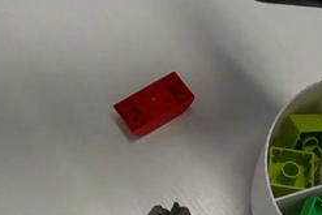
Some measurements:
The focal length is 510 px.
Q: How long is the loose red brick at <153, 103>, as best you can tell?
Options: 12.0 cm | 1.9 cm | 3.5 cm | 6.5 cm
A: 6.5 cm
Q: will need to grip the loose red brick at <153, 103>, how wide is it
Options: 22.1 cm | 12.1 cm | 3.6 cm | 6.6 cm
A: 3.6 cm
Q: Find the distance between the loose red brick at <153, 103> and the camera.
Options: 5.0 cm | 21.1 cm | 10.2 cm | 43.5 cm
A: 43.5 cm
